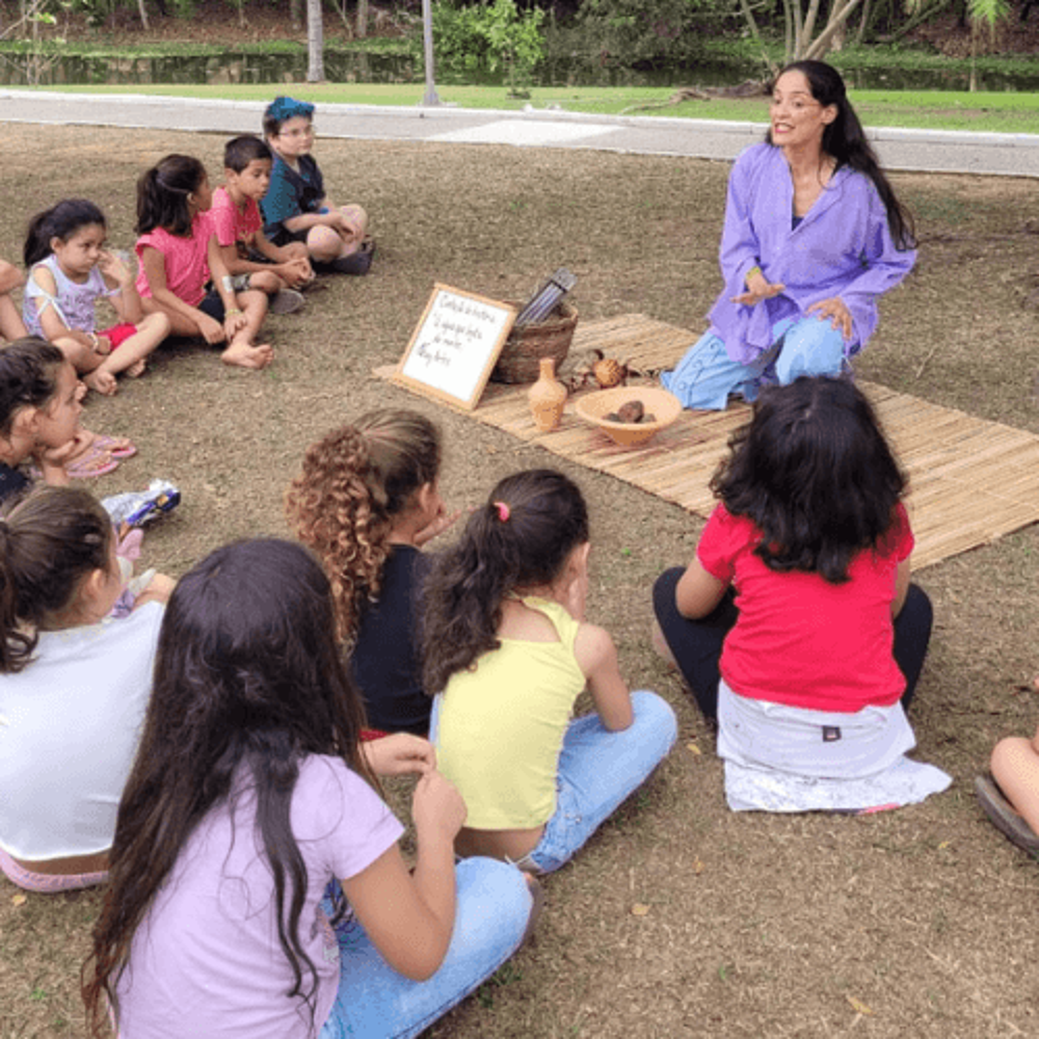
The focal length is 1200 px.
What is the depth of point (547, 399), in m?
4.63
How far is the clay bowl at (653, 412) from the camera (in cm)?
451.6
